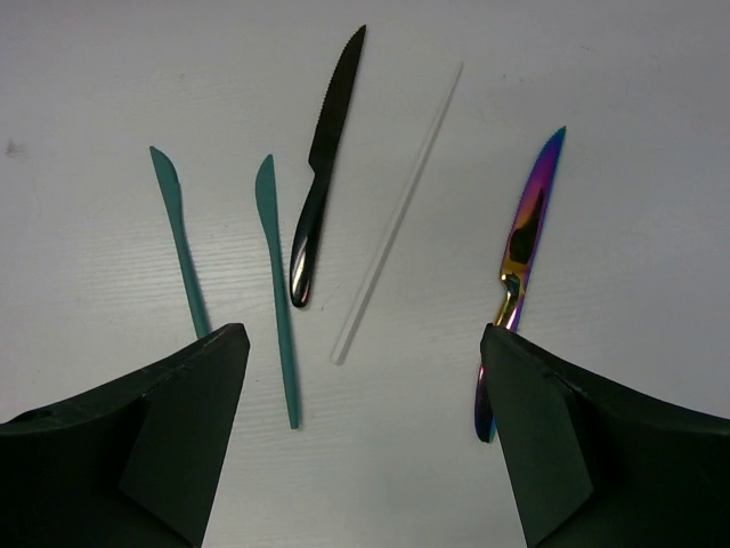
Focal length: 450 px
Put a dot at the midpoint of the iridescent purple knife at pixel 526,231 and the black knife at pixel 335,105: is the iridescent purple knife at pixel 526,231 to the dot's left or right?

right

Suppose the black knife at pixel 335,105 and the iridescent purple knife at pixel 526,231 switched positions. On which side of the black knife at pixel 335,105 would the iridescent purple knife at pixel 526,231 then be, right or left?

left

If a horizontal line sweeps up the photo from its bottom edge, which would it touch first, the iridescent purple knife at pixel 526,231 or the black knife at pixel 335,105?

the iridescent purple knife

